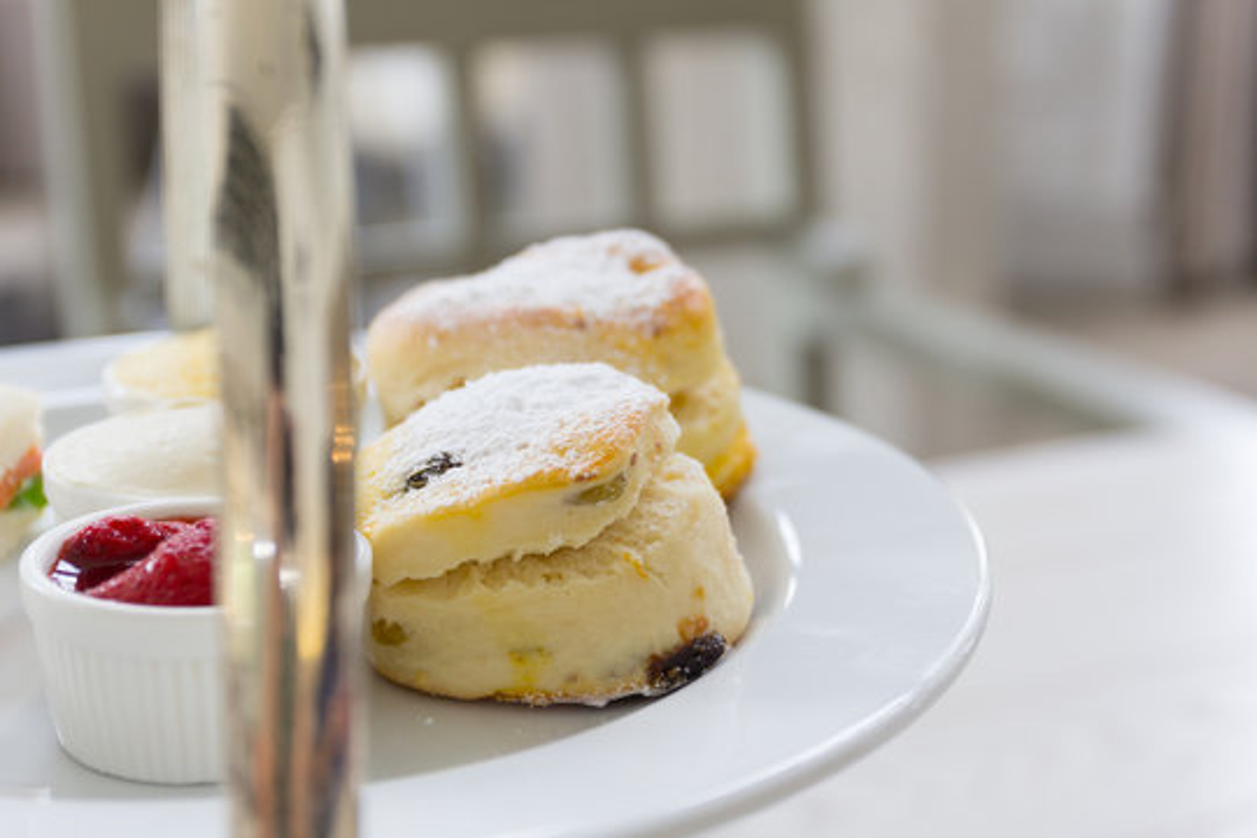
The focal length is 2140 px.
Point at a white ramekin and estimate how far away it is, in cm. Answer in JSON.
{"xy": [131, 666], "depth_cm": 32.1}
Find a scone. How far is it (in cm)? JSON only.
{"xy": [573, 324], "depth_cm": 39.7}
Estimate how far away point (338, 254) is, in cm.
23.1
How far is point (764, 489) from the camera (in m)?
0.39
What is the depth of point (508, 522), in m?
0.33
